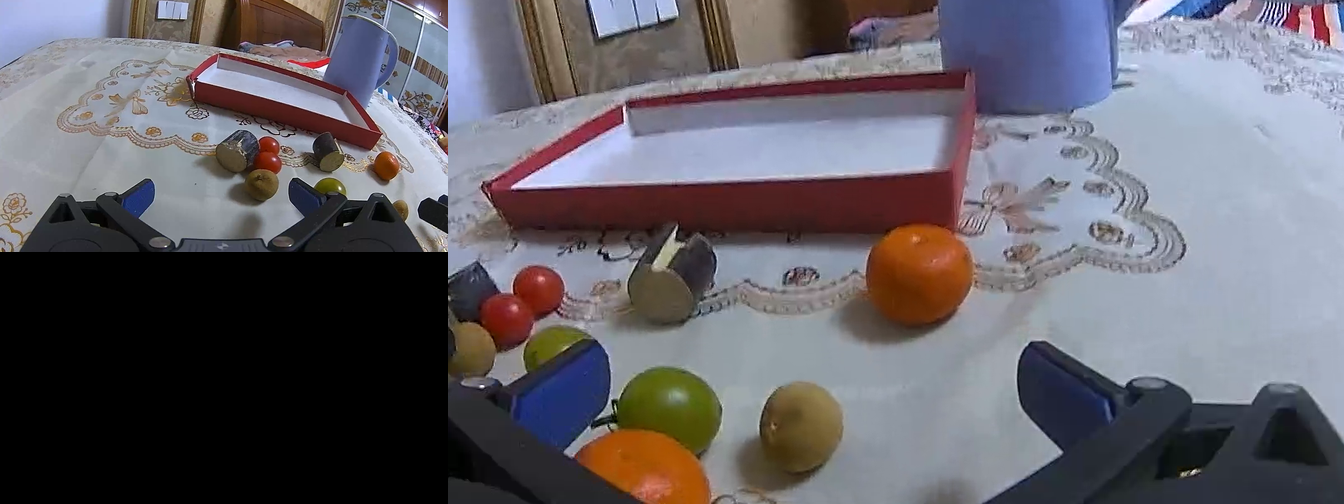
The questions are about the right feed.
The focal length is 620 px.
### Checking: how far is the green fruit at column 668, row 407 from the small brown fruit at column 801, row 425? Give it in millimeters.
Roughly 45 mm

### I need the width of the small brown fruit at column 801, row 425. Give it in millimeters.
Roughly 26 mm

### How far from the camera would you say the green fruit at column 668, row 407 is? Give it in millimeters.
Roughly 191 mm

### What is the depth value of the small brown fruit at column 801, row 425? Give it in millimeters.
Roughly 181 mm

